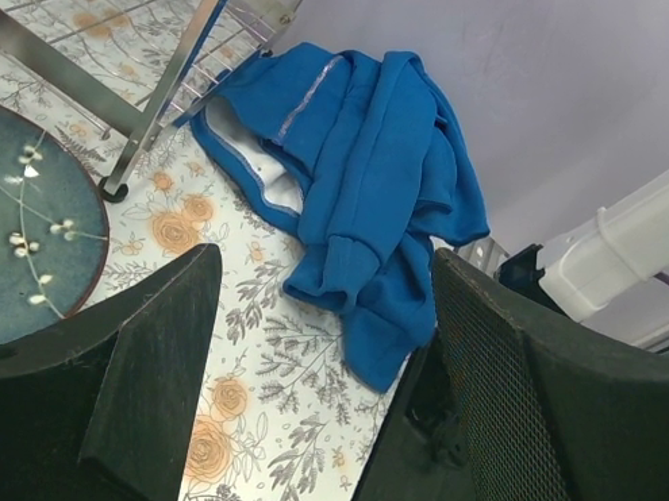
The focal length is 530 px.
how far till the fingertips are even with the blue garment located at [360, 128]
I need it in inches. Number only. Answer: 13.7
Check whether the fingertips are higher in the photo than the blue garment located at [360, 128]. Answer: no
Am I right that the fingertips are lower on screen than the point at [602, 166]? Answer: yes
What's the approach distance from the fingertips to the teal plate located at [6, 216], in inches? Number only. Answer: 5.0
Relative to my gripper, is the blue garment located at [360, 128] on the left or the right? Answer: right
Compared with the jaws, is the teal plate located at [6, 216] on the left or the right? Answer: left
